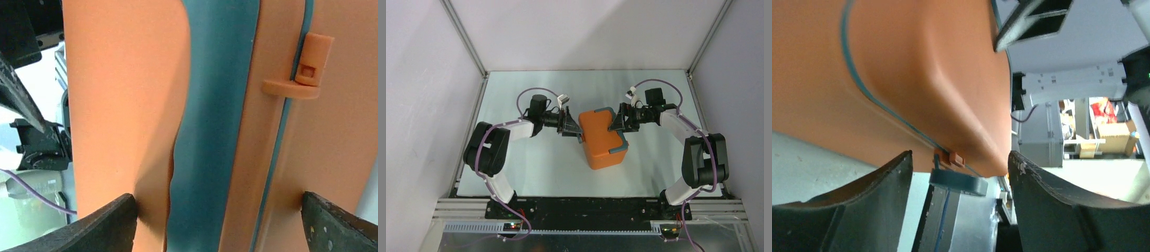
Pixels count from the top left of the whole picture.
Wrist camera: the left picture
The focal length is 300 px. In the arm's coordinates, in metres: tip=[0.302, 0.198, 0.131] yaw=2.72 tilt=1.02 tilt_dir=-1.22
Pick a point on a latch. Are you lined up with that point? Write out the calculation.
Latch: at (304, 67)
Going straight down, the gripper lands at: (220, 197)
Offset right in the image ≈ 0.041 m
Offset up in the image ≈ 0.060 m
Image right, in the arm's axes = (cos(yaw), sin(yaw)) = (cos(2.72), sin(2.72)) = (-0.912, 0.409)
Image up, in the arm's axes = (-sin(yaw), cos(yaw)) = (-0.409, -0.912)
Move = offset right · image right + offset up · image up = 0.041 · (-0.912, 0.409) + 0.060 · (-0.409, -0.912) = (-0.062, -0.038) m
Target = tip + move = (0.302, 0.198) + (-0.062, -0.038) = (0.240, 0.160) m
Length of the move = √((-0.062)² + (-0.038)²) = 0.073 m
Lined up (within 0.02 m)? 0.073 ≥ 0.02, so no
